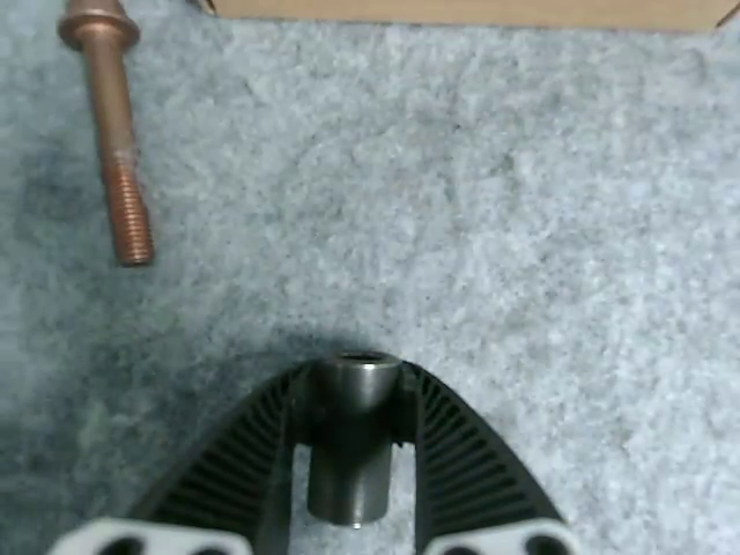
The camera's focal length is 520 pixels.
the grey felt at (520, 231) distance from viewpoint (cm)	13.9
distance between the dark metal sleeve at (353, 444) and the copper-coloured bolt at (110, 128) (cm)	10.3
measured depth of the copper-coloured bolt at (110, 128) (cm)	13.8
